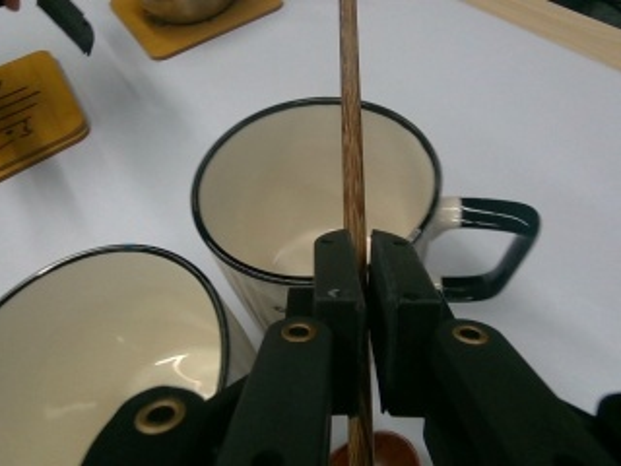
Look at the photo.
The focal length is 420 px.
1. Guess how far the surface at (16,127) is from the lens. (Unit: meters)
0.335
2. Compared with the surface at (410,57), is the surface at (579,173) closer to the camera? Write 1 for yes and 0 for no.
1
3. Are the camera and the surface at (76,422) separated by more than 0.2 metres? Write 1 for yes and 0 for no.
0
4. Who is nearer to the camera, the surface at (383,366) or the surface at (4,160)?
surface at (383,366)
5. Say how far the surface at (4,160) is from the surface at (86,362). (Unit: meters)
0.230
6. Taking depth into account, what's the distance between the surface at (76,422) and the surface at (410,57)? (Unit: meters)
0.330
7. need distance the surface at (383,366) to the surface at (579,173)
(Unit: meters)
0.245
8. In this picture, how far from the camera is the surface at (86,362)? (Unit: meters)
0.164
